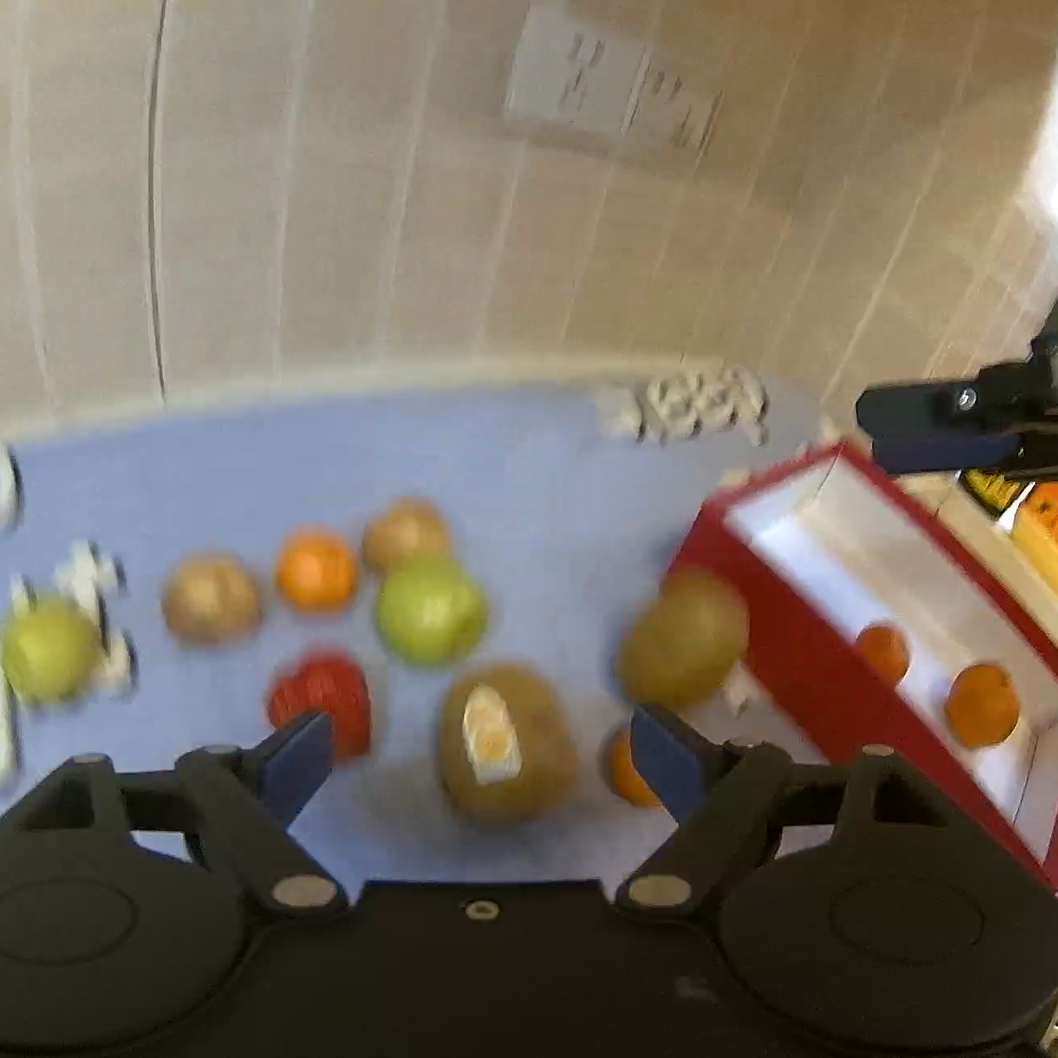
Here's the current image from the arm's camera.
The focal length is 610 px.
**Estimate, in the real 3D scene, the distance from the red box at (829, 675) to the sticker at (508, 753). [cm] No need to be exact. Digits only.**
17

**Estimate depth: the red box at (829, 675). [cm] No need to be exact. Digits only.**
26

**the green apple at (430, 609) how wide
[cm] No need to be exact. Digits only.**
5

**The sticker at (508, 753) width (cm)? No need to be exact. Digits only.**
2

**Distance of the green apple at (430, 609) relative to the yellow-green fruit at (687, 639) (cm)? No need to be exact. Digits only.**
11

**Which has more distance from the camera: the blue mat at (544, 488) or the sticker at (508, 753)?**
blue mat

